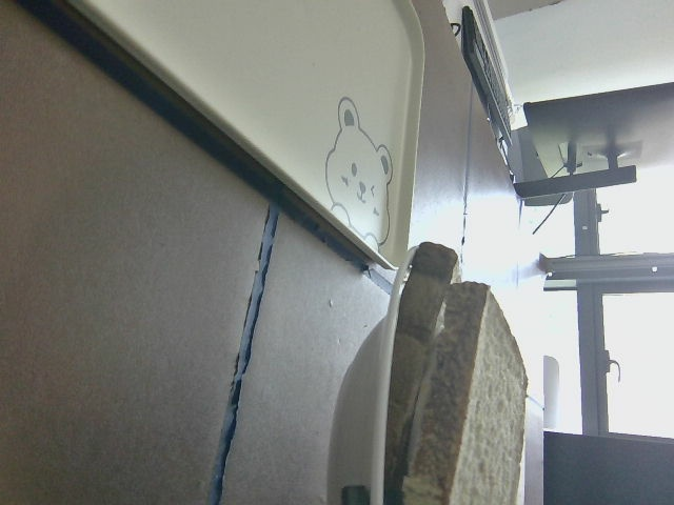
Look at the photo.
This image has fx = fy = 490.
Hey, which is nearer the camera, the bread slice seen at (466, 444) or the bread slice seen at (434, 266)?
The bread slice seen at (466, 444)

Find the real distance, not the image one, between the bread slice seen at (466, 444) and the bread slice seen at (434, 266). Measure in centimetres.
Approx. 6.6 centimetres

